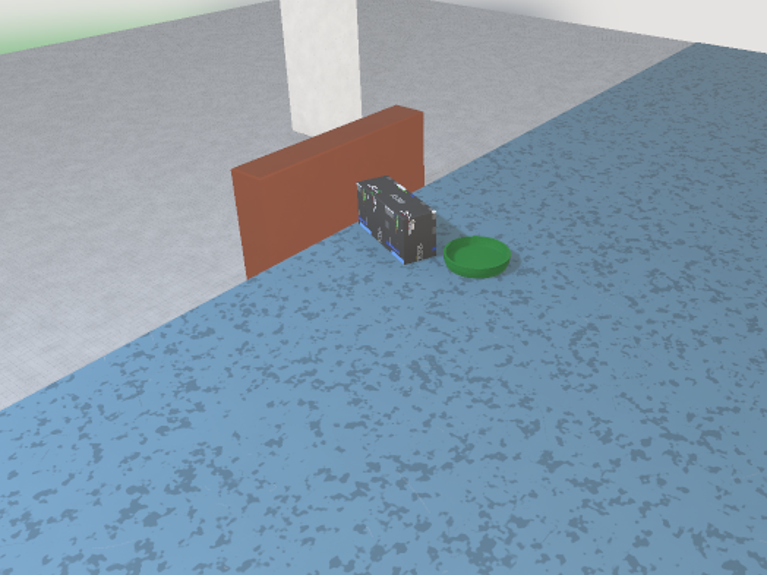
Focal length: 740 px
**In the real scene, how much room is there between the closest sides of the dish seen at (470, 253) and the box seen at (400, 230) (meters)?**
0.009m.

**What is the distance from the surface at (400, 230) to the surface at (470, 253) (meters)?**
0.078m.

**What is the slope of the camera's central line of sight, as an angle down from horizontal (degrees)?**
32°.

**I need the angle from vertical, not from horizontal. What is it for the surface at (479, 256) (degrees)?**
90°.

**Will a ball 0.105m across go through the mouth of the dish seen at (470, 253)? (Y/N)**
N.

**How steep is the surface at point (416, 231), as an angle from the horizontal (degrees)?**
90°.

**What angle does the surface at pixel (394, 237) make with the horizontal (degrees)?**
90°.

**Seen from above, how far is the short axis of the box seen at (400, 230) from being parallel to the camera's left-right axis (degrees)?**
26°.

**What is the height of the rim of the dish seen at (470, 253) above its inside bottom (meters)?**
0.010m.

